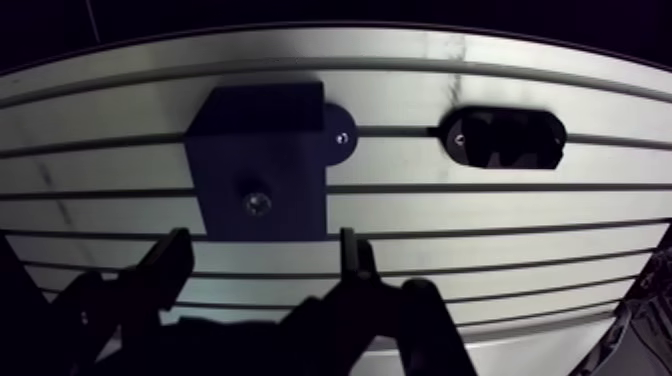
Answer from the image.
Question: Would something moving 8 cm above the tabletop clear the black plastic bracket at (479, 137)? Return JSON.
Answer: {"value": true}

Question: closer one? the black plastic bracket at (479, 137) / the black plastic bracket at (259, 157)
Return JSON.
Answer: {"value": "black plastic bracket at (259, 157)"}

